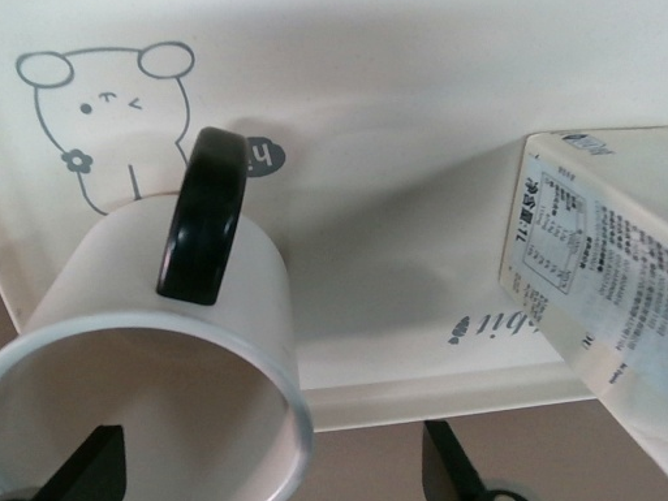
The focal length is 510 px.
Query: Work out which of the spot at pixel column 626, row 302 and the spot at pixel column 261, row 202 is closer to the camera.
Result: The spot at pixel column 626, row 302
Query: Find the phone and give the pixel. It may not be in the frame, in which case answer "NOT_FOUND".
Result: NOT_FOUND
Query: Does this frame include the tray?
Result: Yes
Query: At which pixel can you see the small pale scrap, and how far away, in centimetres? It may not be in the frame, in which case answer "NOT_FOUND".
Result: NOT_FOUND
Query: Locate the cup and estimate the distance from the camera (centimetres). It may not be in the frame, in which case answer "NOT_FOUND".
Result: column 150, row 316, 12 centimetres
